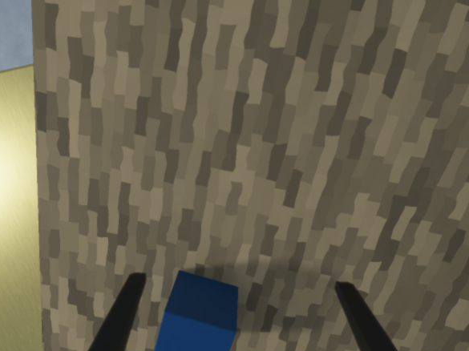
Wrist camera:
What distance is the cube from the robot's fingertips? 12.6 centimetres in a straight line.
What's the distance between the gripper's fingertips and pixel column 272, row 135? About 13.8 centimetres from pixel column 272, row 135.
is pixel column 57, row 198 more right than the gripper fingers No.
